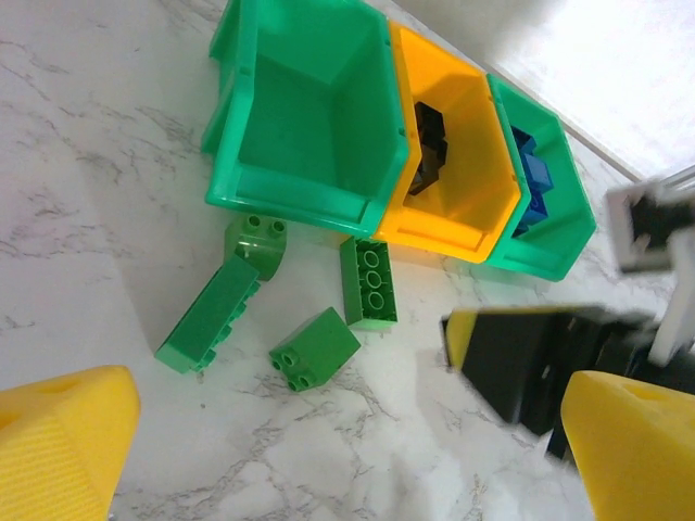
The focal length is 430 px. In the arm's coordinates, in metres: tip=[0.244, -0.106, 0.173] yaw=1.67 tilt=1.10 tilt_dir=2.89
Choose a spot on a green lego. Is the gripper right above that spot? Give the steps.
Green lego: pixel (319, 347)
Spot straight below the gripper: (170, 436)
Error right in the image ≈ 0.068 m
Error up in the image ≈ 0.050 m
Image right, in the arm's axes = (cos(yaw), sin(yaw)) = (cos(1.67), sin(1.67)) = (-0.099, 0.995)
Image up, in the arm's axes = (-sin(yaw), cos(yaw)) = (-0.995, -0.099)
Move = error right * image right + error up * image up = 0.068 * (-0.099, 0.995) + 0.050 * (-0.995, -0.099) = (-0.056, 0.063) m
Target = tip + move = (0.244, -0.106) + (-0.056, 0.063) = (0.188, -0.043) m
Distance to move = sqrt((-0.056)^2 + 0.063^2) = 0.084 m
Lined up (within 0.02 m)? 0.084 >= 0.02, so no
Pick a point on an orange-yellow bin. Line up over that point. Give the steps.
Orange-yellow bin: pixel (481, 201)
Spot straight below the gripper: (170, 436)
Error right in the image ≈ 0.215 m
Error up in the image ≈ 0.203 m
Image right, in the arm's axes = (cos(yaw), sin(yaw)) = (cos(1.67), sin(1.67)) = (-0.099, 0.995)
Image up, in the arm's axes = (-sin(yaw), cos(yaw)) = (-0.995, -0.099)
Move = error right * image right + error up * image up = 0.215 * (-0.099, 0.995) + 0.203 * (-0.995, -0.099) = (-0.223, 0.194) m
Target = tip + move = (0.244, -0.106) + (-0.223, 0.194) = (0.021, 0.088) m
Distance to move = sqrt((-0.223)^2 + 0.194^2) = 0.296 m
Lined up already (within 0.02 m)? 0.296 >= 0.02, so no
